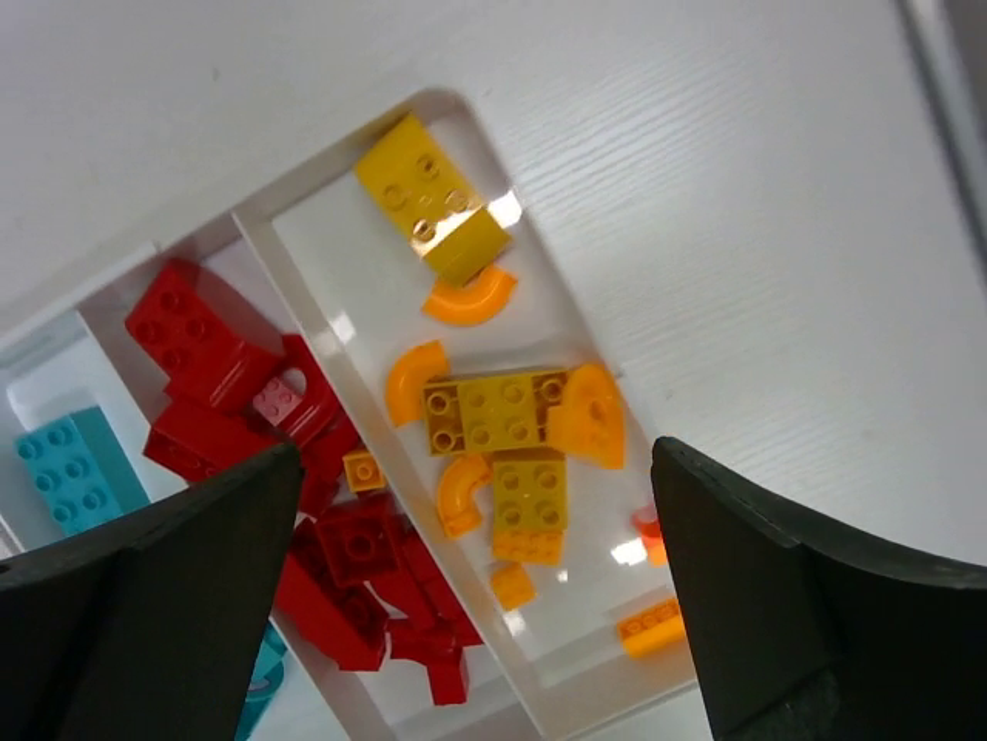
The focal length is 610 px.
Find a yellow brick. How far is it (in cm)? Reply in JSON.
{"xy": [426, 192], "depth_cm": 22.4}
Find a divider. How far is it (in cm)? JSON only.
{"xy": [292, 286], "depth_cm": 25.8}
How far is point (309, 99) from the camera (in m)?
0.262
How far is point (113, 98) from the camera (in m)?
0.267
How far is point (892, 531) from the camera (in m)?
0.280
